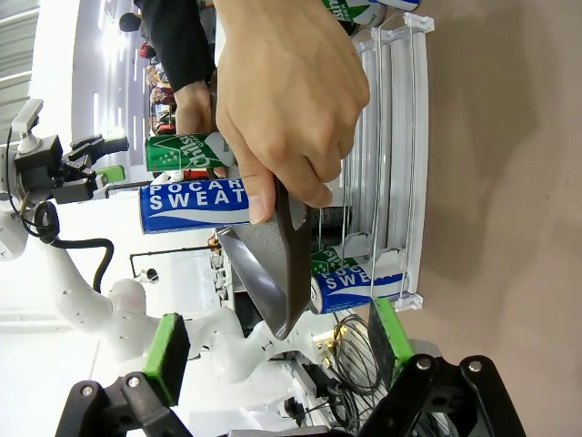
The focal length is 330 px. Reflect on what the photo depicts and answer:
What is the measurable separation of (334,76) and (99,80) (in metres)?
5.394

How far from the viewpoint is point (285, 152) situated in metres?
0.202

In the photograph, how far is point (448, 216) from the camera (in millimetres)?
360

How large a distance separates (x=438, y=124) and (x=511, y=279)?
0.196 m

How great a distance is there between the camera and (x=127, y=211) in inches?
154.63

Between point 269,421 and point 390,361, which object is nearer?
point 390,361

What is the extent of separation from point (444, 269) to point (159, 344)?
0.347m

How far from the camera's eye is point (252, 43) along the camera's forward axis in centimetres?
18.3

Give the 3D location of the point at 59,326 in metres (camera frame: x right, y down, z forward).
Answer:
(-3.211, 1.369, 3.644)

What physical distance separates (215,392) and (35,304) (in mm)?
2932

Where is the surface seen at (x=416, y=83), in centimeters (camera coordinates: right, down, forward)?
(15.7, -18.0, 36.9)

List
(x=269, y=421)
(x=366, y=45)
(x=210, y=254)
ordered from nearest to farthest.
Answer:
(x=366, y=45) < (x=269, y=421) < (x=210, y=254)

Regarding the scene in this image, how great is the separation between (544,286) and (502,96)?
0.187m

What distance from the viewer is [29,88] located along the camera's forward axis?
286.3 centimetres

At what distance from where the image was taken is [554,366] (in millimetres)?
222

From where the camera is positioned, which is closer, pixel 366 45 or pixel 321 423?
pixel 366 45

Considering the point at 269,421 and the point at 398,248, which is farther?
the point at 269,421

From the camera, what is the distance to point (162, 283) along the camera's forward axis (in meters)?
2.966

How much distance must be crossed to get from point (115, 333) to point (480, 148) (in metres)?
0.737

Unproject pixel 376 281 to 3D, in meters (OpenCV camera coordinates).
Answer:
(0.108, 0.070, 0.414)

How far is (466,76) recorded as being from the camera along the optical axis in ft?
0.984

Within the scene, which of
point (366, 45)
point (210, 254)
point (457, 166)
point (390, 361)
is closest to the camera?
point (390, 361)

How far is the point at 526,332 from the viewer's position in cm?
25.8
